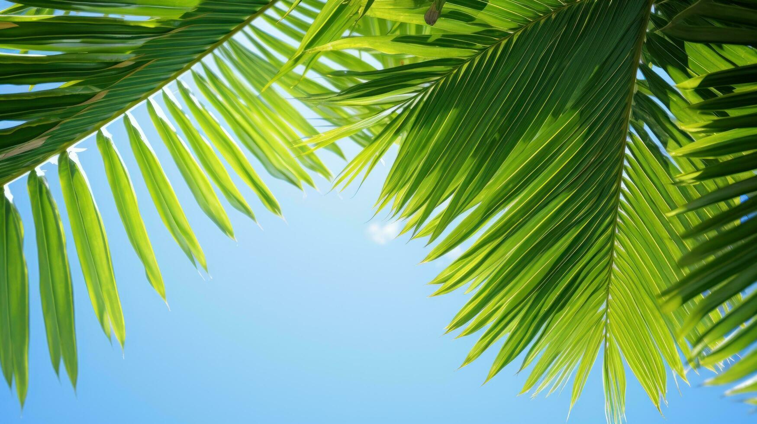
Along its longest axis, the yellow-green leaflet at pixel x=54, y=275 measures 40.0 centimetres.
